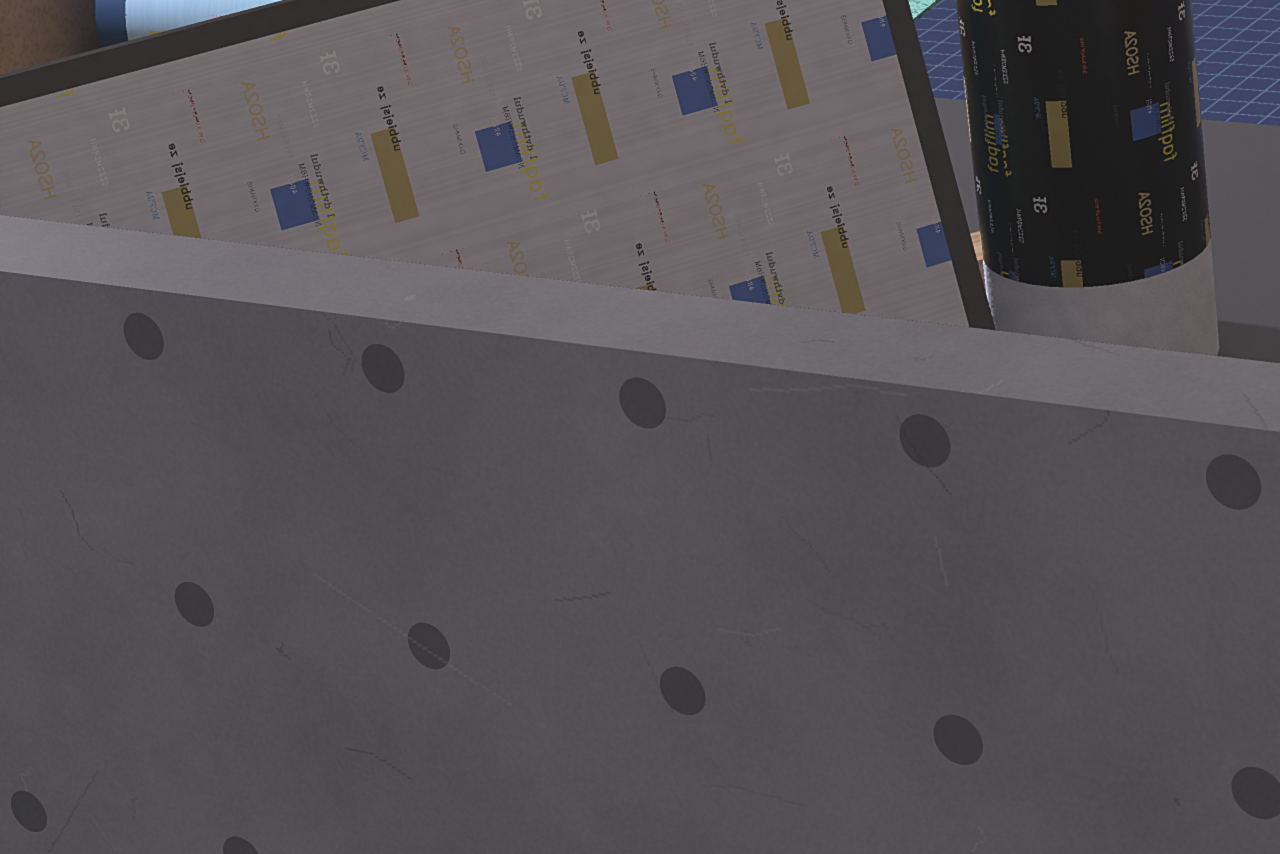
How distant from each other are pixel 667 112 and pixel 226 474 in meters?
0.65

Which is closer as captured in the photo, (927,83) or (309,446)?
(309,446)

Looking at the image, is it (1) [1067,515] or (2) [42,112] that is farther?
(2) [42,112]

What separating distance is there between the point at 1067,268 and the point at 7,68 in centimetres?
56.3

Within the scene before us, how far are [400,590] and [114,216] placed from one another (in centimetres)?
59.6

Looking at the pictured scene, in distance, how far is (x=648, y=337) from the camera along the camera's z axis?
22.83 inches

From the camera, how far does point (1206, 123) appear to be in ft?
5.24

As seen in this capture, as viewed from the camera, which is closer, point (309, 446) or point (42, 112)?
point (309, 446)

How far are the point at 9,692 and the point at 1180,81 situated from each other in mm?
733

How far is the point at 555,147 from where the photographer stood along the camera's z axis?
1.25 metres

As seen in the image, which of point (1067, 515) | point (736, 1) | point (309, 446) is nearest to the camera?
point (1067, 515)

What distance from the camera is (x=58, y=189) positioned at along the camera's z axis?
119.2 centimetres

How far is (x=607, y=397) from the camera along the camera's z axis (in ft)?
1.91

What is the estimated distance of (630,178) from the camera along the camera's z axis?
1259 millimetres

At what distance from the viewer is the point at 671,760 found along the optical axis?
603mm

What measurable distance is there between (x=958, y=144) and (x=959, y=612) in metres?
1.06

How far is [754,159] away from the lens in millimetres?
1275

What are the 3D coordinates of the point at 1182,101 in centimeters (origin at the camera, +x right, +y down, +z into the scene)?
(17.5, -10.5, 134.1)

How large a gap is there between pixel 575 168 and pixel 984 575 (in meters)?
0.70

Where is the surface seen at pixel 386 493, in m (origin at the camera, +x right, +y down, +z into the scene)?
(-0.037, 0.010, 0.613)

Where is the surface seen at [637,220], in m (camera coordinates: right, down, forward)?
(-0.001, -0.063, 1.260)

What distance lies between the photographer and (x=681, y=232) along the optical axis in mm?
1266

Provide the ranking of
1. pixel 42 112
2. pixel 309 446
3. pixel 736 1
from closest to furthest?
pixel 309 446 → pixel 42 112 → pixel 736 1
